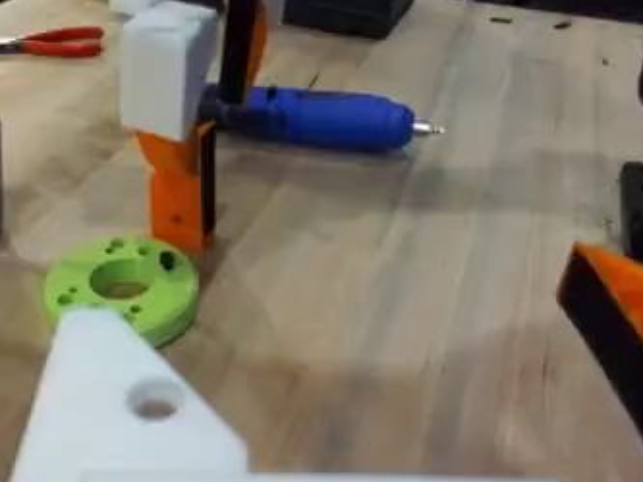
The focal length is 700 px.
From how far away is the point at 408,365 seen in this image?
15.64 inches

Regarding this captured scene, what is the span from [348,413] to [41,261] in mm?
219

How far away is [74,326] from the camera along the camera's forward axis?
148mm

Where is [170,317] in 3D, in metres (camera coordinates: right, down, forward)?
(-0.083, 0.042, 0.382)

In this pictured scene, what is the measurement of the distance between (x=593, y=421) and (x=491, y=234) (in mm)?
161

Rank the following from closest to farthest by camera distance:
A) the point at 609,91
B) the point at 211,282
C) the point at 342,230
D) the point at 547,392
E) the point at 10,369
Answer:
the point at 10,369 < the point at 547,392 < the point at 211,282 < the point at 342,230 < the point at 609,91

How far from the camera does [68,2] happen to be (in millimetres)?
842

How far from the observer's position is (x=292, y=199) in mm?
521

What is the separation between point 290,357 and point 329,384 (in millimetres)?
27

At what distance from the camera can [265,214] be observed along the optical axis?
1.646 ft

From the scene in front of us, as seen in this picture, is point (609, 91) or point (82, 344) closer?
point (82, 344)

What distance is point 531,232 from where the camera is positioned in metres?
0.514

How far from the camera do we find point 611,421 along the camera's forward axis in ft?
1.253

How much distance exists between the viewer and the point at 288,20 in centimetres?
81.6

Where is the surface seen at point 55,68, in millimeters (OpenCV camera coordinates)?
(-268, -174, 679)

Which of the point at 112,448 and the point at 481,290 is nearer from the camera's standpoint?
the point at 112,448

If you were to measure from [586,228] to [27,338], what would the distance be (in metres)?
0.385

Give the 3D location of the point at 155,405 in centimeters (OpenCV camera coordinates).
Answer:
(-3.3, 3.3, 13.8)

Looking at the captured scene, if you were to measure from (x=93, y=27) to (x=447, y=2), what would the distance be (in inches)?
17.98

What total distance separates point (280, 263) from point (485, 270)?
5.25 inches

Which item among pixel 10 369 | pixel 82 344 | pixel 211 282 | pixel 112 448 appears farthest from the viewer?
pixel 211 282

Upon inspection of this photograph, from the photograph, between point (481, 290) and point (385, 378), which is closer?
point (385, 378)

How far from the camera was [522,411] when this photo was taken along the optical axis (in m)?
0.381
